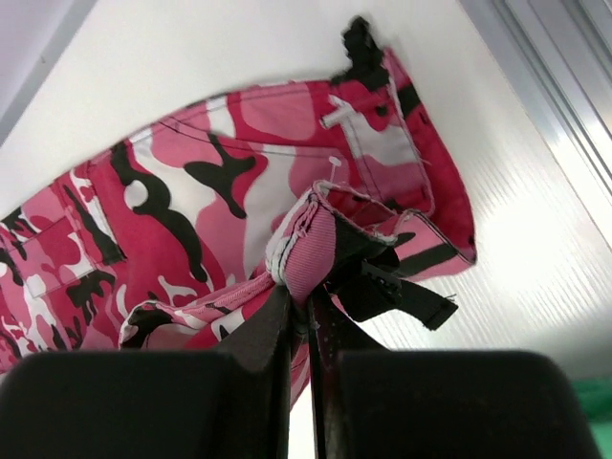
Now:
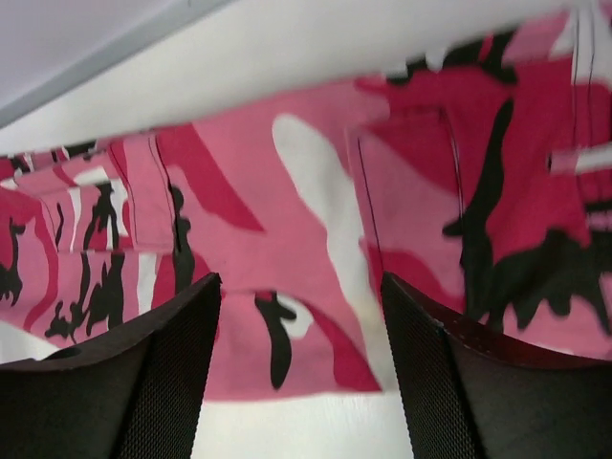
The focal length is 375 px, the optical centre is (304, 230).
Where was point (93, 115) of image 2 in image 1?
[13, 182]
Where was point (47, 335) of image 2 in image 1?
hidden
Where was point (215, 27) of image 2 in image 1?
[68, 74]
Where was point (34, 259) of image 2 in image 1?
[19, 321]
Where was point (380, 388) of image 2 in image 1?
hidden
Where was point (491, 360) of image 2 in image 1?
on the gripper
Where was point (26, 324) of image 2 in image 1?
hidden
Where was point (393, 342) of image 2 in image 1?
on the gripper
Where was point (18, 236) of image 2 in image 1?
out of view
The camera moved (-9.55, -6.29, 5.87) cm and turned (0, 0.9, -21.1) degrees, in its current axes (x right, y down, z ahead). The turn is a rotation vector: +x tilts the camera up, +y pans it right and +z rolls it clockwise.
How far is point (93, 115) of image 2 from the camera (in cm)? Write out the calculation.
In image 1: (13, 182)
Lens distortion: small
Without the rotation = (13, 182) rotated by (0, -0.9, 21.1) degrees = (41, 78)
Disparity in x = 41 - 93 = -52 px
Pixels from centre = 41 - 304 = -263 px
Depth = (focal length * move right - pixels from centre * move ahead) / disparity = (375 * (-9.55) - (-263) * 5.87) / (-52) = (-3581.25 - (-1543.81)) / (-52) = -2037.44 / (-52) = 39.2 cm
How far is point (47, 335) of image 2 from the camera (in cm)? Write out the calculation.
In image 1: hidden, so can't triangulate
Estimated depth ≈ 42.5 cm
